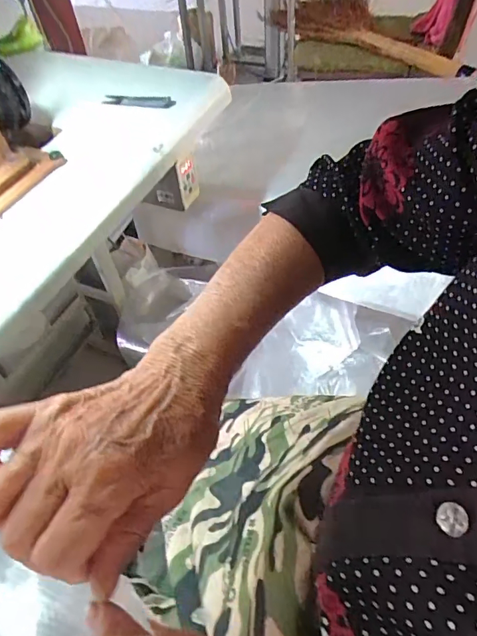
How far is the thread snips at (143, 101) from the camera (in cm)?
62.1
